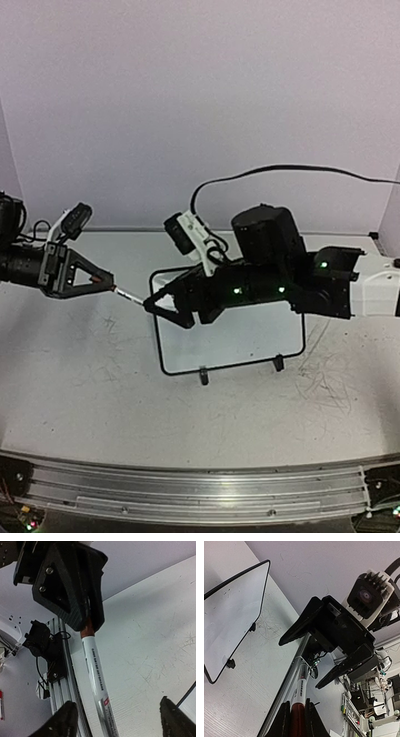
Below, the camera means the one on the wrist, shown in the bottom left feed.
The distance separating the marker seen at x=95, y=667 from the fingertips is 0.03 meters.
